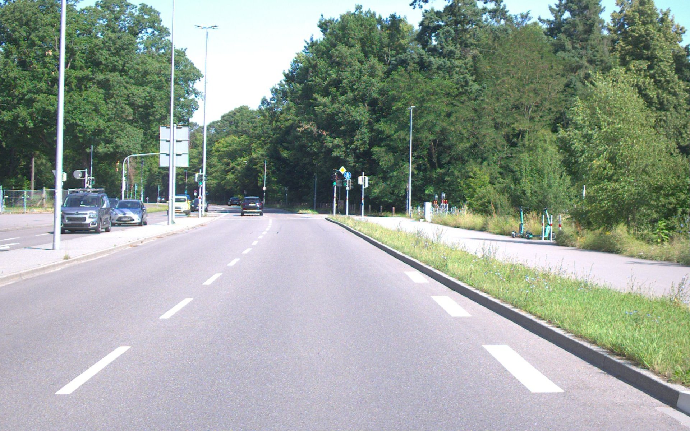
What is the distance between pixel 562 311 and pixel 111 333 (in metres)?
5.06

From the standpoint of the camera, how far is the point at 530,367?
36.2ft

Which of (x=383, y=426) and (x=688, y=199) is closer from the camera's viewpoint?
(x=383, y=426)

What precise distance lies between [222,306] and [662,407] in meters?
9.09

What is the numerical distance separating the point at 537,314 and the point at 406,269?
10.4 m

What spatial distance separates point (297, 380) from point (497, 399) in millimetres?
1832

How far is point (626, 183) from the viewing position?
126 feet

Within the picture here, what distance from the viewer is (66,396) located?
9.45 m

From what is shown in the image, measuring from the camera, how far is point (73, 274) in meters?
24.7

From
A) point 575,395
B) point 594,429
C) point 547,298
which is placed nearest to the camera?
point 594,429

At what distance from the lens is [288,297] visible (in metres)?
18.6

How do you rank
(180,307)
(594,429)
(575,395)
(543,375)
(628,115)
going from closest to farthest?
1. (594,429)
2. (575,395)
3. (543,375)
4. (180,307)
5. (628,115)

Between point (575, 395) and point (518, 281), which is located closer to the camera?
point (575, 395)

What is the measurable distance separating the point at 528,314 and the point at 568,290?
2320 mm

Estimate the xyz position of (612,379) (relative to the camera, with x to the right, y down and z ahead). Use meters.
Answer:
(2.25, 1.40, 10.29)

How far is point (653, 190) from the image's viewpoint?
33902 millimetres

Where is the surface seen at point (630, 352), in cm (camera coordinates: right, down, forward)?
(247, 121, 1058)

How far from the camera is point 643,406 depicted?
8.99m

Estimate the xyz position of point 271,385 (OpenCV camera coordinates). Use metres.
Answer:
(-0.59, 1.41, 10.05)

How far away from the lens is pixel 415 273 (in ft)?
77.9

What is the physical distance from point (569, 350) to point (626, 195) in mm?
27214

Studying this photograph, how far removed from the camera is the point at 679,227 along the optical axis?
111 ft

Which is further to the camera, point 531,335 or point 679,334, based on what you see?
point 531,335
